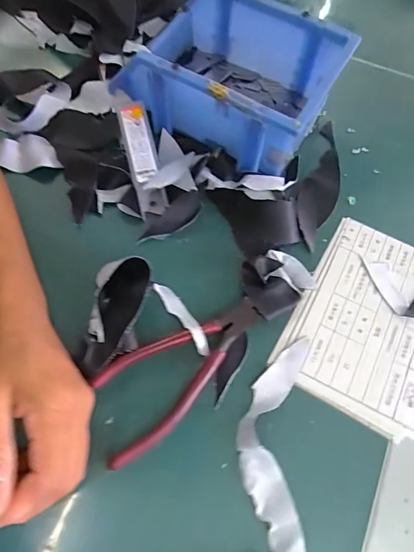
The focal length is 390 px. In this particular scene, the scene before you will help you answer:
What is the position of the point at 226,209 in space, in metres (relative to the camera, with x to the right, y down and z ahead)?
(0.017, -0.057, 0.331)

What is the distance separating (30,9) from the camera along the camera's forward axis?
0.413m

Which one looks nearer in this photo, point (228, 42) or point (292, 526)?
point (292, 526)

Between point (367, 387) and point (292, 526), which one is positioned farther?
point (367, 387)

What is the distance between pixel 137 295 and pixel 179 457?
0.116 m

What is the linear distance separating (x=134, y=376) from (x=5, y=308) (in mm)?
96

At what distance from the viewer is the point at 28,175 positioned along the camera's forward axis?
34.1 centimetres

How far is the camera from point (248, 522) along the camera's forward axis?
25.1 cm

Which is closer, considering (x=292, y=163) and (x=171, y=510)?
(x=171, y=510)

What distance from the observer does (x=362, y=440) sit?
0.270 meters

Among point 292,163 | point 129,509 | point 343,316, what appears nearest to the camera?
point 129,509

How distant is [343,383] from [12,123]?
36.1 cm

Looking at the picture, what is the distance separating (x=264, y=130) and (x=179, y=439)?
9.09 inches

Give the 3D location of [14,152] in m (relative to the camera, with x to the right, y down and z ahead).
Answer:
(-0.175, -0.113, 0.353)

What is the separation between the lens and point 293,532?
24.4cm

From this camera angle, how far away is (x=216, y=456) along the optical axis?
26.4cm

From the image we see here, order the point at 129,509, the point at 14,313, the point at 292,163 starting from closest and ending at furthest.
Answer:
the point at 14,313 < the point at 129,509 < the point at 292,163

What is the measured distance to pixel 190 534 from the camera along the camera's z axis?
25.7cm

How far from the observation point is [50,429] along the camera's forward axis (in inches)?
8.16

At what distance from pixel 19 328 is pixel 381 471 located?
9.86 inches

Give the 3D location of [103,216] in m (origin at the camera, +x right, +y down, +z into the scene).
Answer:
(-0.088, -0.051, 0.330)

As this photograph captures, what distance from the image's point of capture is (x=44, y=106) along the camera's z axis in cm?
36.1

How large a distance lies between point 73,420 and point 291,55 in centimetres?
34.5
